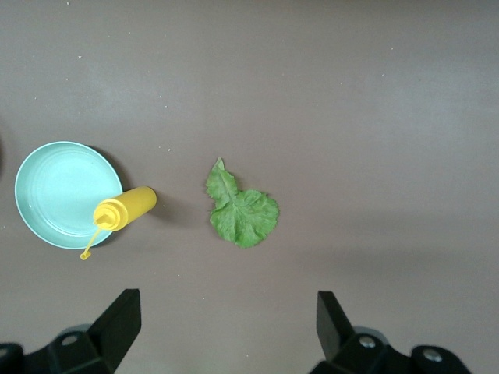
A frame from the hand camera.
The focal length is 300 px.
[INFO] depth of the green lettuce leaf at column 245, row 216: 0.554 m
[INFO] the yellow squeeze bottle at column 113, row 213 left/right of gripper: left
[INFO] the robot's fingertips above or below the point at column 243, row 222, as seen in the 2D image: below
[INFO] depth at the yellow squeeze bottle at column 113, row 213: 0.413 m
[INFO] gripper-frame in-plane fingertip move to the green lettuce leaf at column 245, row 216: 0.003 m to the right / 0.037 m down
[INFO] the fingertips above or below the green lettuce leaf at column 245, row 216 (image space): below
